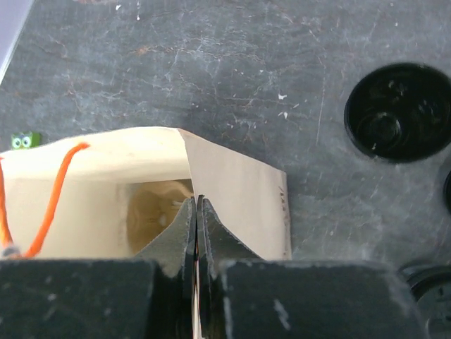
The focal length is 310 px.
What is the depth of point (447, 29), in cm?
34.6
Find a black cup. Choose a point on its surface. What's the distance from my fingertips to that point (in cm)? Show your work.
Where the fingertips would meet: pixel (197, 204), depth ~ 15.0 cm
Black cup: pixel (404, 106), depth ~ 30.9 cm
Ahead = object depth - fingertip depth = 30.9 - 15.0 = 15.9 cm
Right of the fingertips ~ 21.0 cm
Down from the fingertips ~ -8.2 cm
Straight-line distance = sqrt(ahead**2 + right**2 + down**2) = sqrt(15.9**2 + 21.0**2 + (-8.2)**2) = 27.6 cm
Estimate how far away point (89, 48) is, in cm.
51.5
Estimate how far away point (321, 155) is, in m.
0.38
